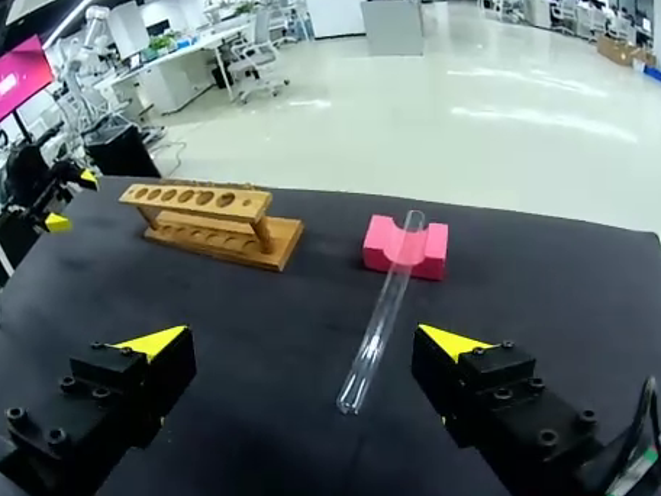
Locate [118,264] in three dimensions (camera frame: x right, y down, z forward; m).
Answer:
(-0.317, 0.032, 0.381)

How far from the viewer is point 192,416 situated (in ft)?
0.761

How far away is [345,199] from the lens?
39.0 cm

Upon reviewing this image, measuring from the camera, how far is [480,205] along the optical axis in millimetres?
1455

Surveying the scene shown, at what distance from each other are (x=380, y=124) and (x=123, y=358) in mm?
2277

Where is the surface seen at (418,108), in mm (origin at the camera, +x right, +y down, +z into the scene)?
(712, -1095, 2184)

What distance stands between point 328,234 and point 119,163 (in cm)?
205.0

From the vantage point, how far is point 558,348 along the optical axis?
0.706 ft

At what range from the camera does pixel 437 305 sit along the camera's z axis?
275 millimetres

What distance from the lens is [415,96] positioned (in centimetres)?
231.4

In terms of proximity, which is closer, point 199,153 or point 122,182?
point 122,182

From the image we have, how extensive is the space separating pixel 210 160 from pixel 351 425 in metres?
2.290

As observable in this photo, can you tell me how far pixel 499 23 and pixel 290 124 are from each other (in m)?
4.656

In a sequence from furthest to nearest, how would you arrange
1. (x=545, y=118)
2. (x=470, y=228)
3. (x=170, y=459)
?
(x=545, y=118) → (x=470, y=228) → (x=170, y=459)

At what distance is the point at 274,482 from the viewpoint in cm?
19.0

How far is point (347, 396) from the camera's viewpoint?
0.759ft

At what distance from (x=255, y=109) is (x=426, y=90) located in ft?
5.280

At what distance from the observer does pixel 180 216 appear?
1.334ft

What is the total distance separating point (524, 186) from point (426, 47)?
9.131 feet

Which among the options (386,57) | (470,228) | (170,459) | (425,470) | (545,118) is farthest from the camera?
(386,57)

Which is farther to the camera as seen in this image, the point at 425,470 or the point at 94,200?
the point at 94,200

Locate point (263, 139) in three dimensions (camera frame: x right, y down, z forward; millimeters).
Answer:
(-513, -825, 2205)

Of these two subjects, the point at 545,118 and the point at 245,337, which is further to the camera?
the point at 545,118
